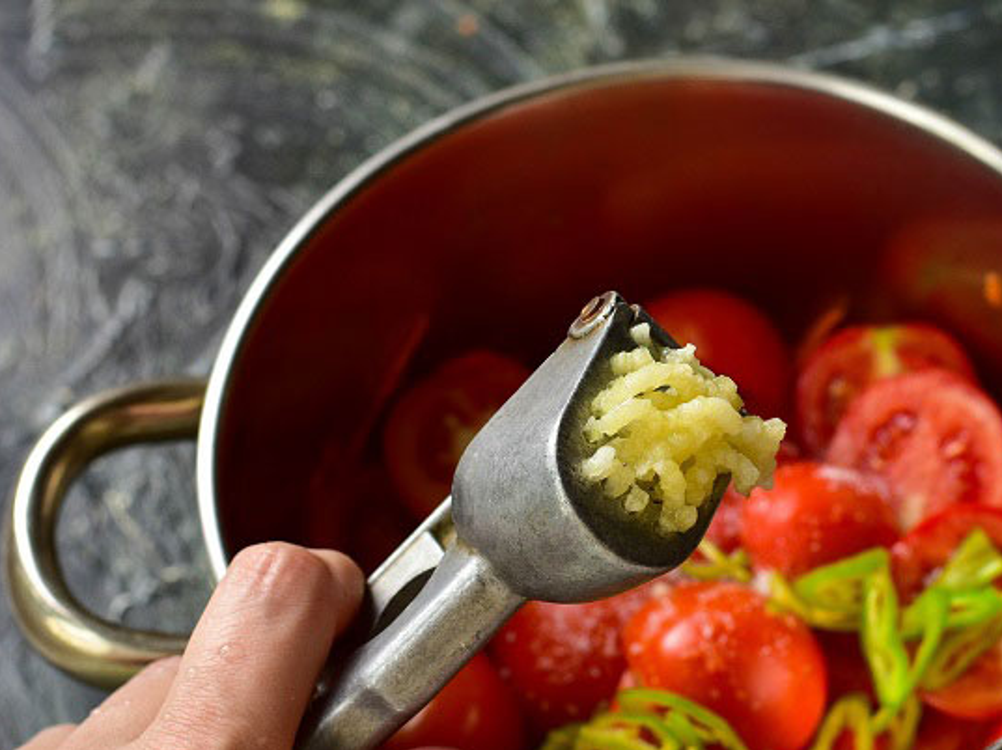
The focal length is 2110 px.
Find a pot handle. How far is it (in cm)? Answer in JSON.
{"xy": [40, 525], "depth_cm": 47.6}
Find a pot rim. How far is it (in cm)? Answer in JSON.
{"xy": [838, 94], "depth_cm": 52.8}
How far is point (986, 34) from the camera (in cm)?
69.1
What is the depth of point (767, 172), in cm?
55.7
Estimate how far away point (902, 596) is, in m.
0.509
